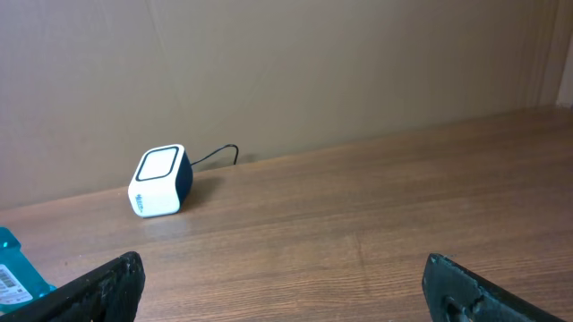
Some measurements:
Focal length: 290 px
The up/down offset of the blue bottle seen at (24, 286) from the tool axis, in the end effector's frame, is 19 centimeters down.
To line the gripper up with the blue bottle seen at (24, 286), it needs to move 29 centimeters left.
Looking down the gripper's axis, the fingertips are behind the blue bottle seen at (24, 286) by 16 centimeters.
